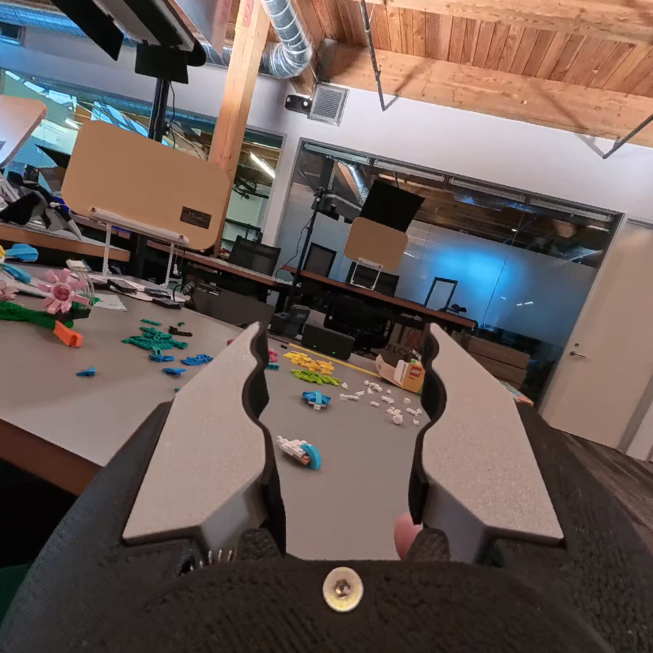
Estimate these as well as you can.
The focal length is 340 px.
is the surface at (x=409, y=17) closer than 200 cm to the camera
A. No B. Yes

A

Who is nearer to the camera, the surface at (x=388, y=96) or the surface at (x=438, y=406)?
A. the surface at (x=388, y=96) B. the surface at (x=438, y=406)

B

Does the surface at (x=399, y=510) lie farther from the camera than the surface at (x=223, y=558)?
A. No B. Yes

B

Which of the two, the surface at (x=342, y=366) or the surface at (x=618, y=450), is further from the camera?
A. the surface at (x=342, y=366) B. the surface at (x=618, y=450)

B

